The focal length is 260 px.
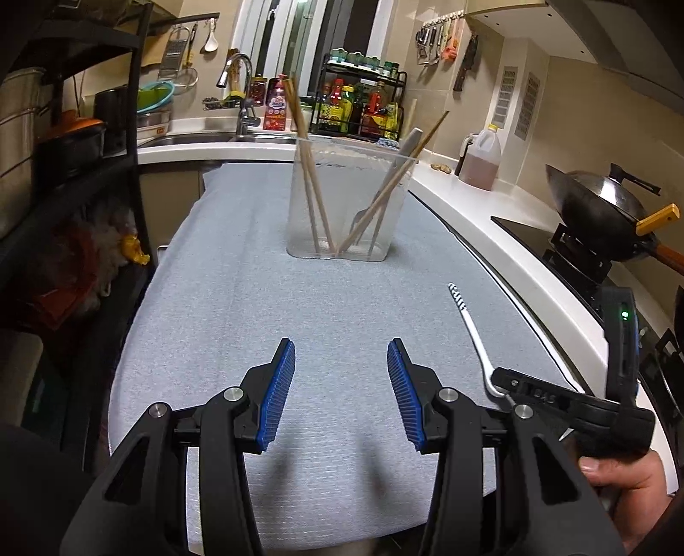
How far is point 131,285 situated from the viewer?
25.10 inches

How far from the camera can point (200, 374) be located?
0.183 meters

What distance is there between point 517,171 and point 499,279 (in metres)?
0.794

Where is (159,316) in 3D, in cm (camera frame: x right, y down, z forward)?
(-18.5, 3.9, 21.6)

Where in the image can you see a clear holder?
[346,201]

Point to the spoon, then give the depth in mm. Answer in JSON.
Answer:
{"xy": [468, 321], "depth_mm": 296}

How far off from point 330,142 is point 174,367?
0.896 ft

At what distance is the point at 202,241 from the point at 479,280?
0.427 m

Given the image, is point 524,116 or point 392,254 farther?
point 524,116

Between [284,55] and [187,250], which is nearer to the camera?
[187,250]

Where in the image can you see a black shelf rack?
(88, 176)

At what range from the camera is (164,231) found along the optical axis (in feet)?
2.425

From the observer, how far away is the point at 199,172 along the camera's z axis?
2.171 ft

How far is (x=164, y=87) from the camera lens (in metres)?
0.688

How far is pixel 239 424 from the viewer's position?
0.066 m

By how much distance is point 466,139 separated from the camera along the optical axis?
2.660 ft

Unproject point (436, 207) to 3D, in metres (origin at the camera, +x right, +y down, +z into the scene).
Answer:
(0.214, -0.162, 0.559)

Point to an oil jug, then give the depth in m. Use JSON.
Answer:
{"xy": [481, 163], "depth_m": 0.768}

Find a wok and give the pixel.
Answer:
(599,205)

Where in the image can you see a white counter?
(490,211)

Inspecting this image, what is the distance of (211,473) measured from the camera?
1.76 inches

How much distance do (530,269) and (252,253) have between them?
16.45 inches

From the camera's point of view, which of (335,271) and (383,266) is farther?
(383,266)
